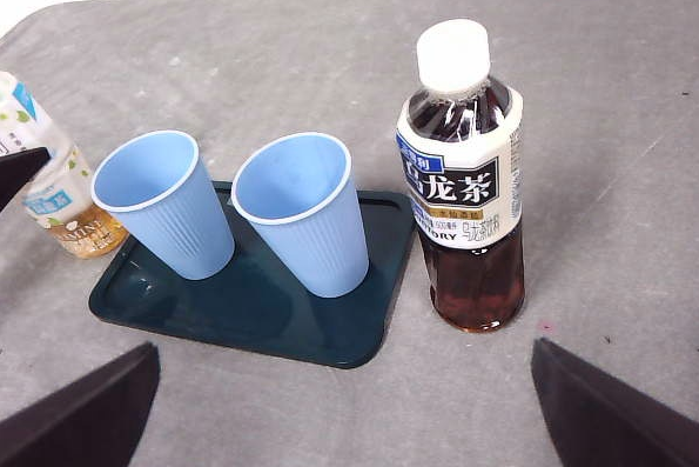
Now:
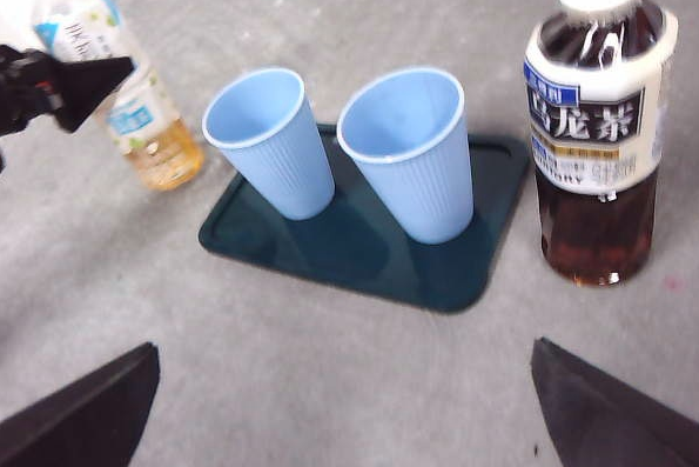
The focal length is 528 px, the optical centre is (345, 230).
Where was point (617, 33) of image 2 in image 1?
[471, 109]
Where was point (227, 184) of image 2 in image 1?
[121, 245]
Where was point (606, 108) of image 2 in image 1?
[467, 174]
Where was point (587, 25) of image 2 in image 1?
[446, 102]
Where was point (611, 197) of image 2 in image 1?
[482, 250]
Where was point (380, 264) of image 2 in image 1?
[280, 321]
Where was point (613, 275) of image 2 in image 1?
[494, 321]
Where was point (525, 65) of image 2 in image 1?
[397, 136]
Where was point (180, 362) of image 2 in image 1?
hidden
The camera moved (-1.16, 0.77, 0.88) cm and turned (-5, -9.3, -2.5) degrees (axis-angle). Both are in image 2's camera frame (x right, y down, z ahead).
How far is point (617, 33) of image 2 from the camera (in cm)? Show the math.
In image 1: (471, 109)
Lens distortion: small
With the camera's turn undone = (471, 109) rotated by (5, 9.3, 2.5) degrees = (577, 59)
Disparity in x = 577 - 617 = -40 px
Pixels from centre = 577 - 345 = 232 px
Depth = (focal length × move right - pixels from centre × move ahead) / disparity = (528 × (-1.16) - 232 × 0.88) / (-40) = (-612.48 - 204.16) / (-40) = -816.64 / (-40) = 20.4 cm
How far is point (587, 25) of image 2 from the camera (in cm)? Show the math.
In image 1: (446, 102)
Lens distortion: small
With the camera's turn undone = (446, 102) rotated by (5, 9.3, 2.5) degrees = (550, 51)
Disparity in x = 550 - 587 = -37 px
Pixels from centre = 550 - 345 = 205 px
Depth = (focal length × move right - pixels from centre × move ahead) / disparity = (528 × (-1.16) - 205 × 0.88) / (-37) = (-612.48 - 180.4) / (-37) = -792.88 / (-37) = 21.4 cm
